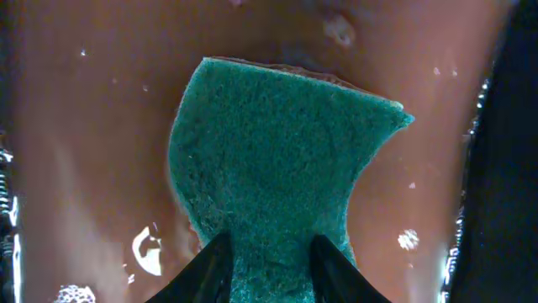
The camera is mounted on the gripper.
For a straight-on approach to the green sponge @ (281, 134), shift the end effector 0.4 cm to the right and 4.1 cm up.
